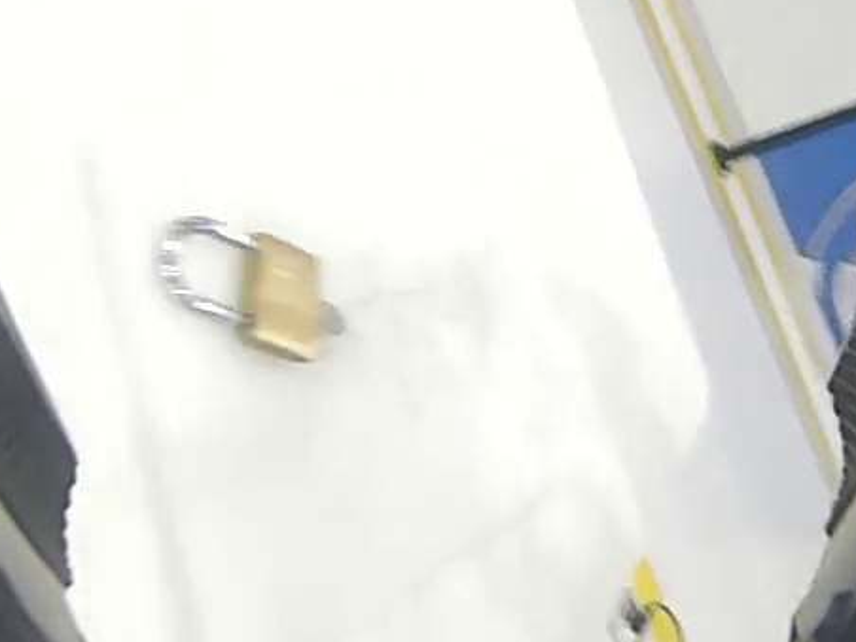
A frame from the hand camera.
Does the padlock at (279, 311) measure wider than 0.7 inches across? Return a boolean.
true
